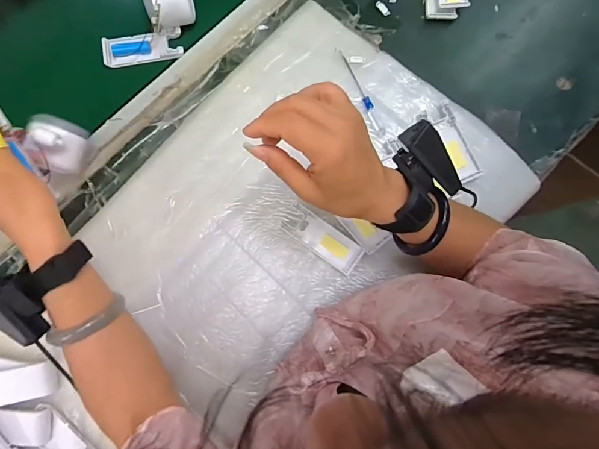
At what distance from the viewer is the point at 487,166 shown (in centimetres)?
46.8

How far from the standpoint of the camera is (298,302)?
17.47 inches

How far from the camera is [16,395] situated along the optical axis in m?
0.407

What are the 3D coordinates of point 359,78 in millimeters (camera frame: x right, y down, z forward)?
(78, -191, 477)

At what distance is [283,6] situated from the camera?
1.591 feet

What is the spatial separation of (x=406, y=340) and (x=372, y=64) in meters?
0.352

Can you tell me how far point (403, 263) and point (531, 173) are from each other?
0.203m

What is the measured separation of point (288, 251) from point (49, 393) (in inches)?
12.67

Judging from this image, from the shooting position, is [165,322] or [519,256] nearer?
[519,256]

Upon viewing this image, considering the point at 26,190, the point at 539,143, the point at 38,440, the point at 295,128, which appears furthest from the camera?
the point at 539,143

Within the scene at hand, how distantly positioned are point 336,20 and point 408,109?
15.5cm

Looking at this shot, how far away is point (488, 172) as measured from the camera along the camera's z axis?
0.467 metres

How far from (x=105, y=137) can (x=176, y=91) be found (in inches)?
4.27

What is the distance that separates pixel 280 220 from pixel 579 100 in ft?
1.392

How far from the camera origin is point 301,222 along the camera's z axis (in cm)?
45.2

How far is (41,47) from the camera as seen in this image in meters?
0.694

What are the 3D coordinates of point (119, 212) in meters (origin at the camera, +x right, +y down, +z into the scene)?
(-0.229, -0.015, 0.457)

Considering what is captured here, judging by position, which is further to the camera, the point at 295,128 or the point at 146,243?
the point at 146,243

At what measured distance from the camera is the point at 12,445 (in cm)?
39.8

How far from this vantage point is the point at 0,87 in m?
0.693

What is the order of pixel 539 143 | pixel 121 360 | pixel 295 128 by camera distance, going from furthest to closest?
pixel 539 143
pixel 121 360
pixel 295 128

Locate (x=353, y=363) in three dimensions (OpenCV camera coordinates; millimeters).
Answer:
(47, 121, 319)

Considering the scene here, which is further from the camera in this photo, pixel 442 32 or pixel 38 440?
pixel 442 32
